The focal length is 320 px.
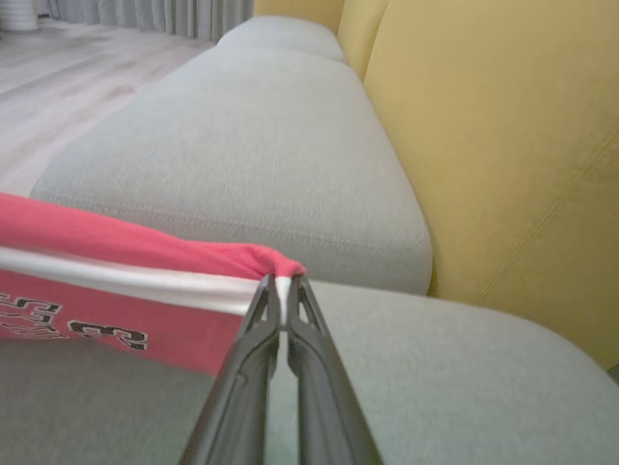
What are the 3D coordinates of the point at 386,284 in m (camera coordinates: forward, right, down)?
(0.415, 0.098, 0.067)

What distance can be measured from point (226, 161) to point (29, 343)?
318 millimetres

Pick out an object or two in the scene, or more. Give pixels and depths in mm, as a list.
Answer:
- yellow backrest (544,130): 347 mm

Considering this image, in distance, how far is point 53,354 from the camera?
6.57 inches

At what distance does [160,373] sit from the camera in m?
0.174

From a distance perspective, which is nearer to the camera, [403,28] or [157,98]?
[157,98]

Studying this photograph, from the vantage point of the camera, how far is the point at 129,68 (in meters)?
1.928

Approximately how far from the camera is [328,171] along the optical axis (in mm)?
475

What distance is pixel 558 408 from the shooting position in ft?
0.758

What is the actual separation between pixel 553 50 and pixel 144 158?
486 mm

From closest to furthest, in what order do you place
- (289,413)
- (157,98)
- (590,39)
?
1. (289,413)
2. (590,39)
3. (157,98)

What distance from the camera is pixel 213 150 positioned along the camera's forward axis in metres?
0.449

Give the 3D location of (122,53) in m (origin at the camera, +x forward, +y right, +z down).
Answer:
(2.187, -1.310, -1.261)

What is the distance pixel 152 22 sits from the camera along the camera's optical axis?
293.4 centimetres

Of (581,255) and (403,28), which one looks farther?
(403,28)

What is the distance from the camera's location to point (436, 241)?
48.2 centimetres

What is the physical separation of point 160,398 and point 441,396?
0.180m

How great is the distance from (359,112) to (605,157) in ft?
1.699
